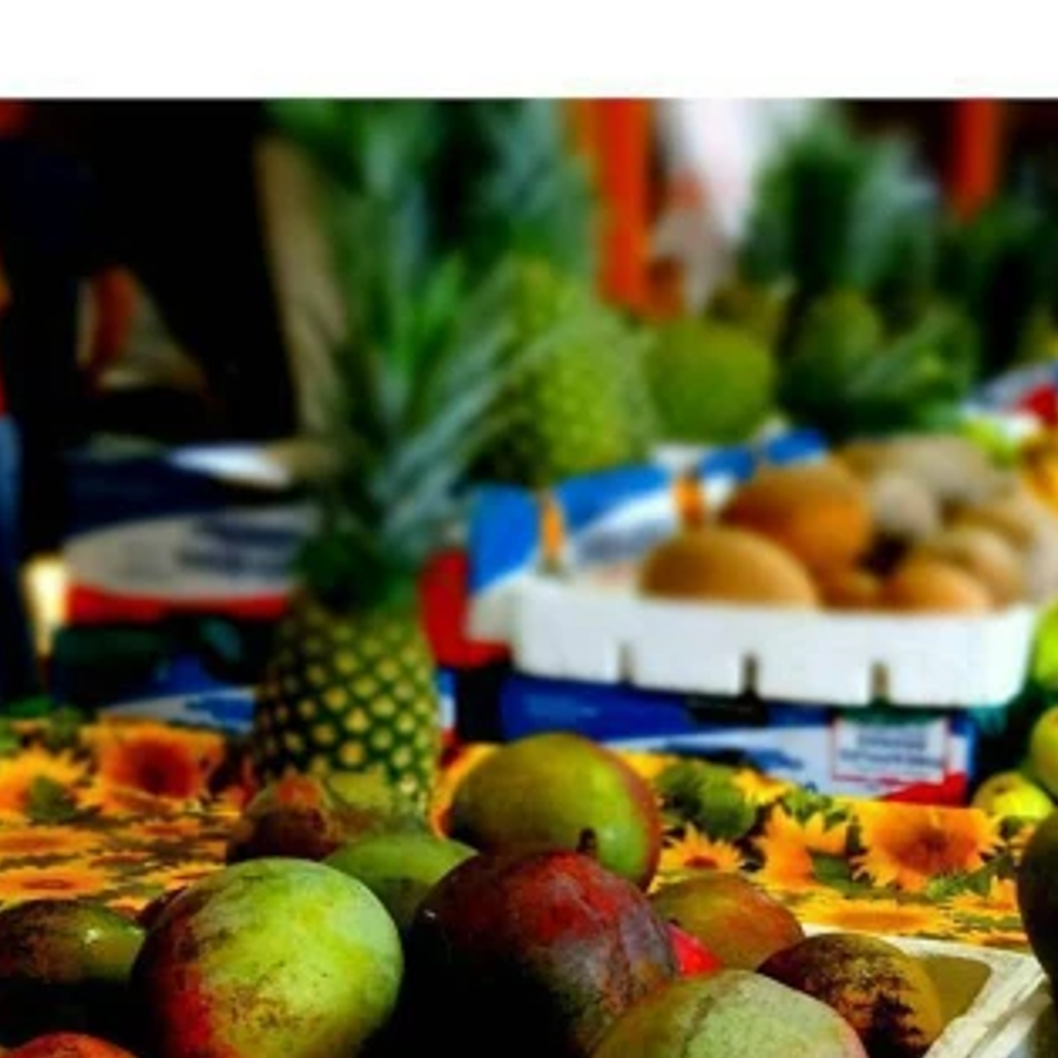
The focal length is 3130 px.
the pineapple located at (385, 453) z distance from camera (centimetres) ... 191
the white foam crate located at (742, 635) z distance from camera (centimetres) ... 204
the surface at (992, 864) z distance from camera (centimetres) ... 165
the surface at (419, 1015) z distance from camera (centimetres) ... 120
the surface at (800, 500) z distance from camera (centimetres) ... 228
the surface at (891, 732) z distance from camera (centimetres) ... 203
